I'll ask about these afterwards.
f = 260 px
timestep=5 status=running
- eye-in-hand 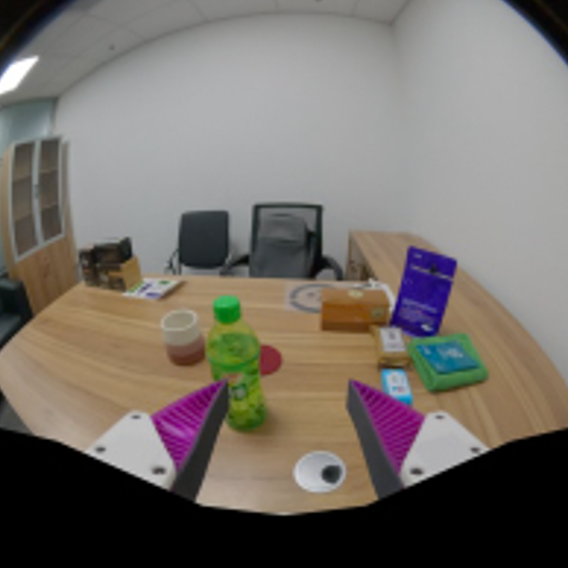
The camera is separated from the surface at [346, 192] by 168 centimetres.
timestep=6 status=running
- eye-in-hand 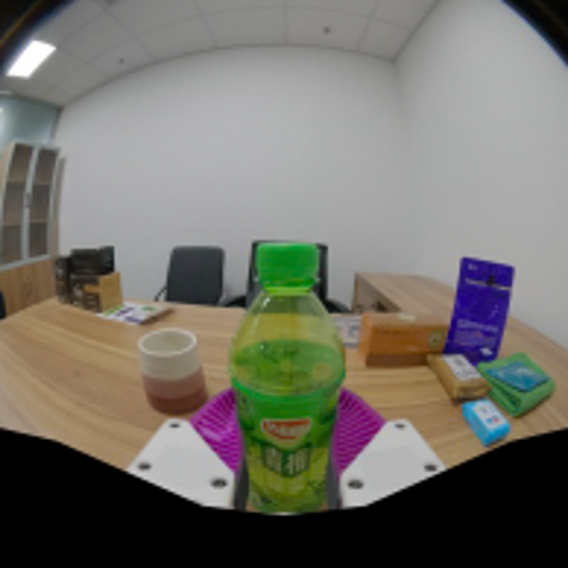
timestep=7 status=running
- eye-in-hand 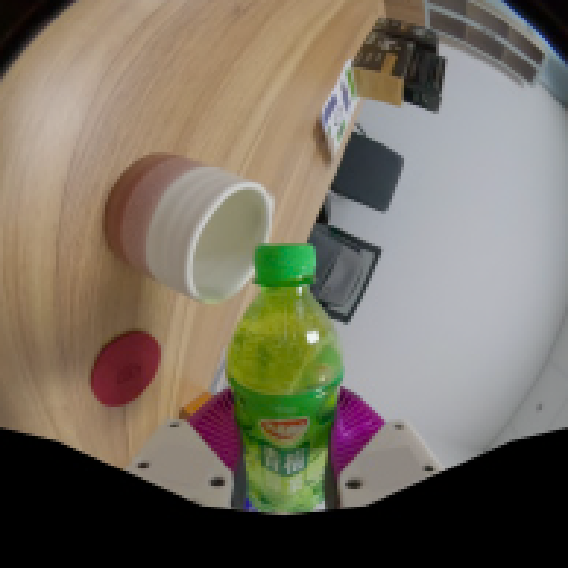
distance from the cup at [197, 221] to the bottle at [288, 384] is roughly 8 centimetres
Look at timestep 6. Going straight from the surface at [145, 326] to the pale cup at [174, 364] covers 32 centimetres.
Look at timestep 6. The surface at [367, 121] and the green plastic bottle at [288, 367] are 198 centimetres apart.
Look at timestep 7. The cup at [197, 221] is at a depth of 10 centimetres.
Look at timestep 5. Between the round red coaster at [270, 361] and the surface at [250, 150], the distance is 157 centimetres.
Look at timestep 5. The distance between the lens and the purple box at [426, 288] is 49 centimetres.
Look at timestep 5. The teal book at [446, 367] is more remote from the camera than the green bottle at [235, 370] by 9 centimetres.
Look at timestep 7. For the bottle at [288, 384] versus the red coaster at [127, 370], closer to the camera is the bottle.
